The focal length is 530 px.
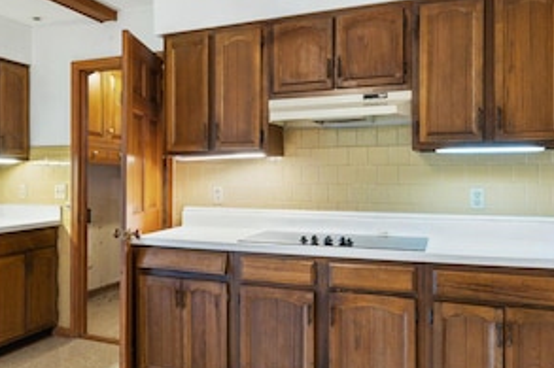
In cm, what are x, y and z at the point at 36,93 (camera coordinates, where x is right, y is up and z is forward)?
(-201, 75, 422)

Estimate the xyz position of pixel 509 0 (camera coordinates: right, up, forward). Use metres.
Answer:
(1.14, 0.91, 2.79)

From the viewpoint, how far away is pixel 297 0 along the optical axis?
3.13 metres

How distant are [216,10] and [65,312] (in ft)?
8.61

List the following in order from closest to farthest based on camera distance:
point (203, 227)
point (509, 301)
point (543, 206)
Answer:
1. point (509, 301)
2. point (543, 206)
3. point (203, 227)

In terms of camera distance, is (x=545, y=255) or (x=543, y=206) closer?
(x=545, y=255)

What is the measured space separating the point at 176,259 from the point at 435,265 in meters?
1.38

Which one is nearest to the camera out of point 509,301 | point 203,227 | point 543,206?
point 509,301

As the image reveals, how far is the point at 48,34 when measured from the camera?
419cm

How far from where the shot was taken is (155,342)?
305 cm

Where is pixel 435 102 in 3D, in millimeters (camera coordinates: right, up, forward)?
(814, 425, 2895)

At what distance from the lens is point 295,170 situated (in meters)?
3.46

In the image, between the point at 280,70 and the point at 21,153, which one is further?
the point at 21,153

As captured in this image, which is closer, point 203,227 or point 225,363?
point 225,363

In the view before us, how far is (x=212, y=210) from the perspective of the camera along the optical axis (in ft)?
11.8

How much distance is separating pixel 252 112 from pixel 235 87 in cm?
19

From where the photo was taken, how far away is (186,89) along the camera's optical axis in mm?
3343

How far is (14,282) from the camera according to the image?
11.9 ft

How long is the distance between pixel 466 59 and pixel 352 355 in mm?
1622

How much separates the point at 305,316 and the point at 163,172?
143 centimetres

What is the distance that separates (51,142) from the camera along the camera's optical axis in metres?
4.14

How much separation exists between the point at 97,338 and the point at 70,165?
4.57 ft

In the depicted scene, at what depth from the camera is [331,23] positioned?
3.08 meters
